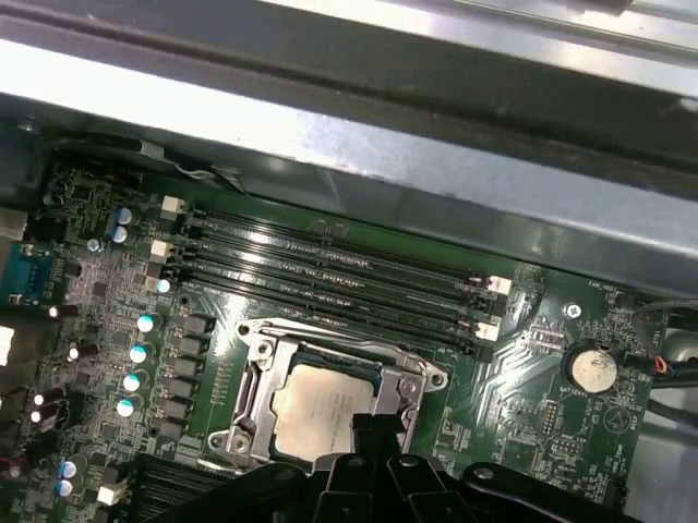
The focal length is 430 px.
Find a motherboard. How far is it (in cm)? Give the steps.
Position in the image: (226, 321)
Endpoints: (55, 339), (637, 339)
Apparent span = 637 - 55 = 582 px
True span: about 28.1 cm
Distance from the camera = focal length * true span / apparent span = 430 * 28.1 / 582 = 20.8 cm
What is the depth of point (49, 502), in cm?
21.5
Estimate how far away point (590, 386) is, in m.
0.194
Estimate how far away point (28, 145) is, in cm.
16.6
